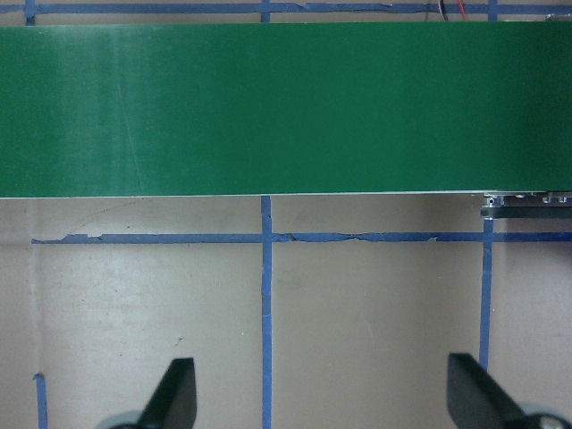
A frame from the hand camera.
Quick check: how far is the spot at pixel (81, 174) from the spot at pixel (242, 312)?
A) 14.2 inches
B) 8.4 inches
B
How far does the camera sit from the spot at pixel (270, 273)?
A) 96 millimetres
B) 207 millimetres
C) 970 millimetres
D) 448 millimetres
D
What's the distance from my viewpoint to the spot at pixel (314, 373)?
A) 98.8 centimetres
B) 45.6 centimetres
B
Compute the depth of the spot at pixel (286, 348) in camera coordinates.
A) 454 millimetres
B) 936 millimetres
A
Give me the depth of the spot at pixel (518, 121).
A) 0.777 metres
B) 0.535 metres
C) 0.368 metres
C
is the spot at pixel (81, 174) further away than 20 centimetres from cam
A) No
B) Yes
B
